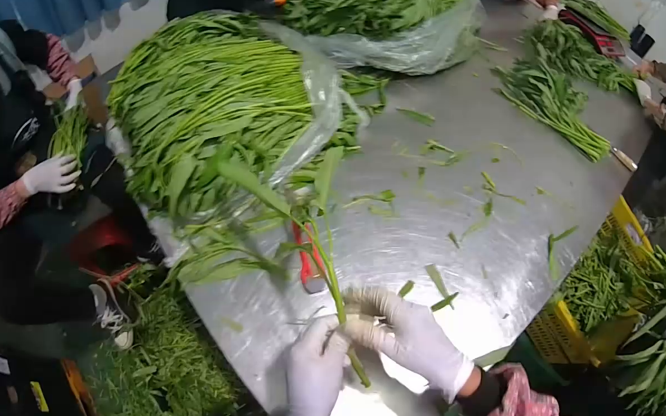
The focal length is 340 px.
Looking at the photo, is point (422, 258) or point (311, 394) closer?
point (311, 394)

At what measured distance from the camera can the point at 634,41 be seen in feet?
3.368

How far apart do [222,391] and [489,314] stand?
89.5 cm

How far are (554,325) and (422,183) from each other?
0.641 meters

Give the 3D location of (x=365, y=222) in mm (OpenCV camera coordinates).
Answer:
(60, 26, 623)

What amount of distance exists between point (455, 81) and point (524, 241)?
1.550ft

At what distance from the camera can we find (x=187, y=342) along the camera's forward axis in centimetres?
101.7

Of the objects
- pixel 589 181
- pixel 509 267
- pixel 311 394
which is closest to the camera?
pixel 311 394

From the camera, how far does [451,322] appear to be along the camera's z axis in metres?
0.529

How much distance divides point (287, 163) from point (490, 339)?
0.476m

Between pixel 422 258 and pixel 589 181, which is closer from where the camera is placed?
pixel 422 258

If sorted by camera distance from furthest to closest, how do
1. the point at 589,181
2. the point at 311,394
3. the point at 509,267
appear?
the point at 589,181 → the point at 509,267 → the point at 311,394

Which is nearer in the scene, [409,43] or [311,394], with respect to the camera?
[311,394]

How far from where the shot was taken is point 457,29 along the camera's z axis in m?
0.774

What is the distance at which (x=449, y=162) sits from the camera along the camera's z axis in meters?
0.687

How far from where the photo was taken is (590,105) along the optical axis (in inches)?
50.39

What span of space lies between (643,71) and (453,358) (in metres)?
1.565

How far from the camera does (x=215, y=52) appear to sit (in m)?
0.644

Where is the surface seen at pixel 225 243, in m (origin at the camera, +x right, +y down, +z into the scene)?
(-0.192, 0.058, 0.588)

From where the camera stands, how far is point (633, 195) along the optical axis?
3.890 feet

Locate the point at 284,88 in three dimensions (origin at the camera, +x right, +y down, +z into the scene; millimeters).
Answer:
(-97, -234, 637)

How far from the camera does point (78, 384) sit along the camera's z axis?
944mm

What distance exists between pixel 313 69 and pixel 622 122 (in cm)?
145.5
